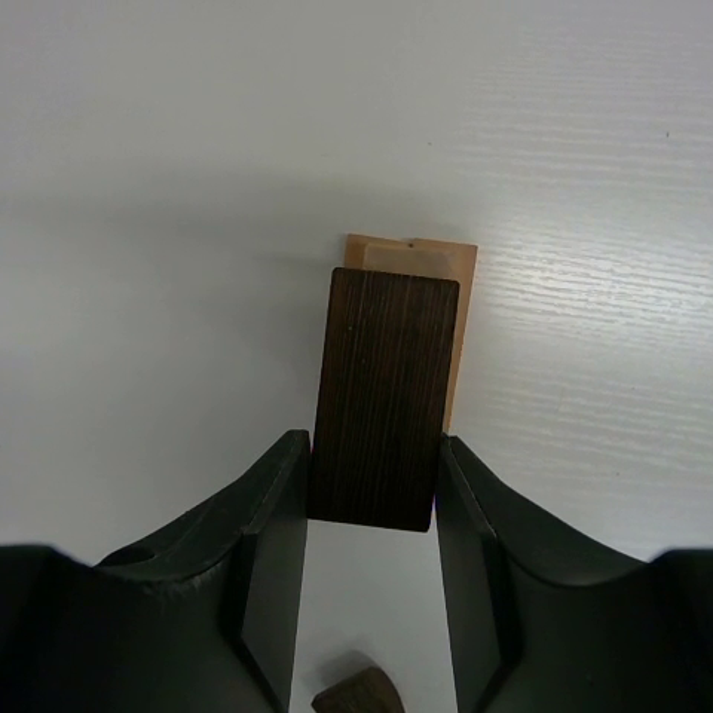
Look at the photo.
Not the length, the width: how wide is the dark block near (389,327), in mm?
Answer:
28 millimeters
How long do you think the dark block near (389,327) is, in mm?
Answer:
59 millimeters
